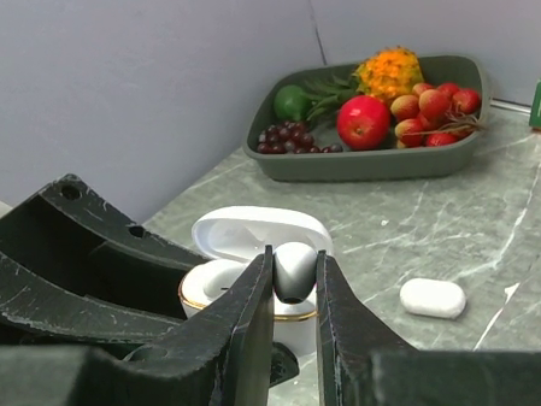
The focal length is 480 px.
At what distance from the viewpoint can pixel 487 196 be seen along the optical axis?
581 millimetres

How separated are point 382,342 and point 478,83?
68.3 centimetres

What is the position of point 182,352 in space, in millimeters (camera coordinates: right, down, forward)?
(-14, 24, 77)

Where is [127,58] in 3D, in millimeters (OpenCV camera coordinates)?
(-202, -205, 691)

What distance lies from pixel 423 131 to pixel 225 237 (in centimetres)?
51.3

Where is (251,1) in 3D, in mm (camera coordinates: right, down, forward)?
(-31, -335, 796)

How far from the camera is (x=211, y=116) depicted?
0.82 metres

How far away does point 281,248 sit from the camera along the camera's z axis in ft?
0.47

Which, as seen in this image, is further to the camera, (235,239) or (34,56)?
(34,56)

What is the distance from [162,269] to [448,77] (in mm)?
678

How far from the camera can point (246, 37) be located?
814 millimetres

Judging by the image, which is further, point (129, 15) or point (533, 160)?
point (129, 15)

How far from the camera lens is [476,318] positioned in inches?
18.40

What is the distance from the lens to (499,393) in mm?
30

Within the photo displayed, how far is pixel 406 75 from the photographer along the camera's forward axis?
694 millimetres

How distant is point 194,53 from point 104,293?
2.019ft

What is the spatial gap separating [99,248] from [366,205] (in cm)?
47.8

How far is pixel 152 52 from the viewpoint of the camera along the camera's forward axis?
0.71 metres

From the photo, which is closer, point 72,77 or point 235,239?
point 235,239

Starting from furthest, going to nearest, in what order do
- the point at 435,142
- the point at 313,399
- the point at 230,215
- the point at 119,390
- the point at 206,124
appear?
the point at 206,124 → the point at 435,142 → the point at 313,399 → the point at 230,215 → the point at 119,390

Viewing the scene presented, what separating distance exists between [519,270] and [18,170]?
2.059 feet

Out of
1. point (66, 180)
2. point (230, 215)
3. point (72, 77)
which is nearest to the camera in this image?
point (230, 215)

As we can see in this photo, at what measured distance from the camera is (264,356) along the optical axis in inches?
4.32
